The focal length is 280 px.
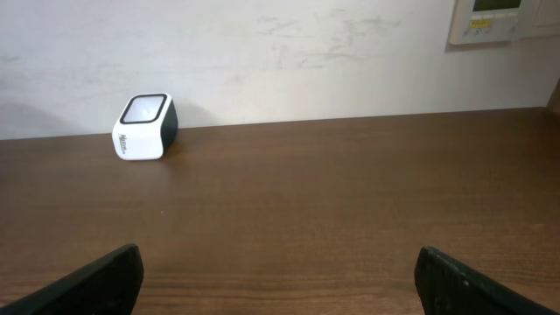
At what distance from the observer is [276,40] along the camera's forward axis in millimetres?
555

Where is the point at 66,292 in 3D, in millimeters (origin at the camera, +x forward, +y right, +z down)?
(63, -47, 30)

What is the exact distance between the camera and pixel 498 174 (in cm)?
41.2

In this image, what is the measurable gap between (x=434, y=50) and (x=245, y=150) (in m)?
0.42

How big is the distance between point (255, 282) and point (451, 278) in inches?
9.35

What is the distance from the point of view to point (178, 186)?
0.44 metres

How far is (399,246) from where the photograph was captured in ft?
1.02

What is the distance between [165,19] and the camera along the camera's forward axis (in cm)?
53.6

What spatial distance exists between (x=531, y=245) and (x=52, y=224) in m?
0.58

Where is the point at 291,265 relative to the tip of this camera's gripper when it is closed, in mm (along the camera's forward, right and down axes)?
(204, 15, 80)

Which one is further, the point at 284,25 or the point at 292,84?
the point at 292,84

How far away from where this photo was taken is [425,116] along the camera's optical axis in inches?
24.17

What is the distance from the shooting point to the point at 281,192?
1.346 feet

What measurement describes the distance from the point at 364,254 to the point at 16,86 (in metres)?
0.76

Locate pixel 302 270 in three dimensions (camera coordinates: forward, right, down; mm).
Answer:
(292, 26, 118)

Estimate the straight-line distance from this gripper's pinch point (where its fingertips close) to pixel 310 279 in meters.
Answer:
0.21

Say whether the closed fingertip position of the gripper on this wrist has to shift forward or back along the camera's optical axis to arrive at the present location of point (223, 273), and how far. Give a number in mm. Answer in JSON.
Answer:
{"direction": "forward", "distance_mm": 201}

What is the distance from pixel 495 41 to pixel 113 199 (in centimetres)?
74.1

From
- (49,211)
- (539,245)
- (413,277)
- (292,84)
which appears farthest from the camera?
(292,84)

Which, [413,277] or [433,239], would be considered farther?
[433,239]

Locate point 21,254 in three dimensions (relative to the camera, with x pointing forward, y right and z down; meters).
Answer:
(0.339, -0.308, 0.118)

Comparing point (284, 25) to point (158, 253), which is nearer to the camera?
point (158, 253)

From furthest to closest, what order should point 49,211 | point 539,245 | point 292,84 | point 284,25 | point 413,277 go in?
point 292,84 > point 284,25 > point 49,211 > point 539,245 > point 413,277

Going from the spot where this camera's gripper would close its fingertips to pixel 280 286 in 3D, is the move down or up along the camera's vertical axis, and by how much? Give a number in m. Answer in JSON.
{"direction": "down", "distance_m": 0.093}

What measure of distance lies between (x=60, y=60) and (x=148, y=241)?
472mm

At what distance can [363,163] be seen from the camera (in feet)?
1.53

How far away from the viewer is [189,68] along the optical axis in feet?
1.91
